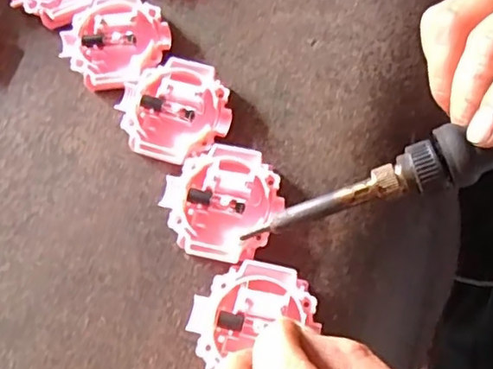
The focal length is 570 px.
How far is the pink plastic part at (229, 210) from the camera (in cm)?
26.9
